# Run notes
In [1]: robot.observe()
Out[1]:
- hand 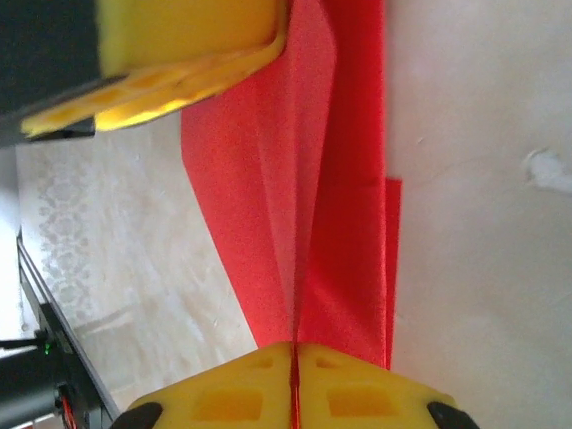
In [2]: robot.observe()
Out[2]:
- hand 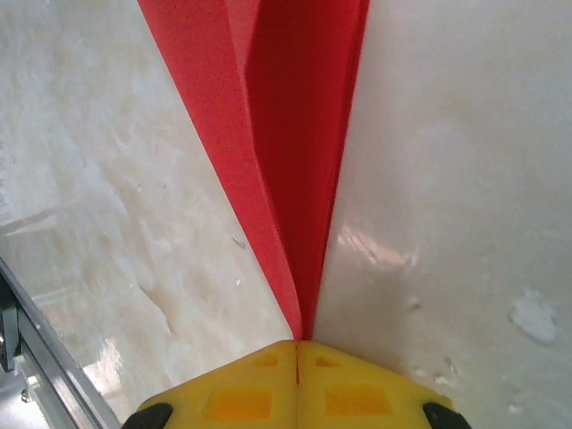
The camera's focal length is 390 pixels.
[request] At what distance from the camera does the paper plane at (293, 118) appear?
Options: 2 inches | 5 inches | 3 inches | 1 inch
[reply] 3 inches
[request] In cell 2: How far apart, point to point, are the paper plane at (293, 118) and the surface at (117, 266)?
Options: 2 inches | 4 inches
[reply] 4 inches
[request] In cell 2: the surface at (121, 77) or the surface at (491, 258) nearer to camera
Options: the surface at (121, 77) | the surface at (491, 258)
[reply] the surface at (491, 258)
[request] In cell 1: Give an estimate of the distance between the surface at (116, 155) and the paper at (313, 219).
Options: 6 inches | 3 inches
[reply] 6 inches
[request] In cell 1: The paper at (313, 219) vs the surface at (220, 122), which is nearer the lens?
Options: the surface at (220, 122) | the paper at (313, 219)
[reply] the paper at (313, 219)
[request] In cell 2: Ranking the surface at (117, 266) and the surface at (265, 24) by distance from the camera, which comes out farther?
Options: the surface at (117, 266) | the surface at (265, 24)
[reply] the surface at (117, 266)
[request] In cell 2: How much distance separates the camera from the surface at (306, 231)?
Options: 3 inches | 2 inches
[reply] 3 inches
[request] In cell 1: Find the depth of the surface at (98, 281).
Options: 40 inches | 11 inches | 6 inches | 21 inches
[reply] 11 inches
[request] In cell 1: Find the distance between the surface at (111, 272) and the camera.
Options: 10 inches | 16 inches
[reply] 10 inches
